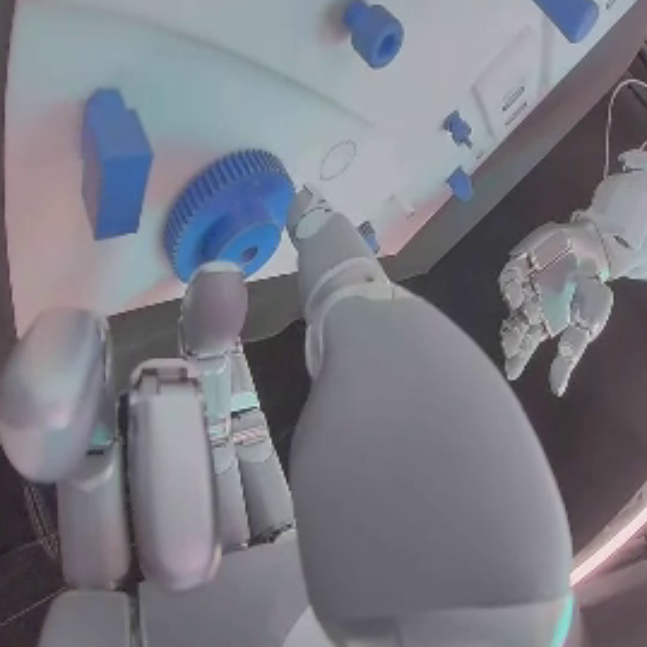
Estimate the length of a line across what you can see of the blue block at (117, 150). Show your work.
Actual size ~ 3.1 cm
Edge pixels: (117, 90), (117, 236)
Apparent size = 236 - 90 = 146 px
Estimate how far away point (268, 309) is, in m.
0.29
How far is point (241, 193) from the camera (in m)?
0.11
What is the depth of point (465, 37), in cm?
10.9
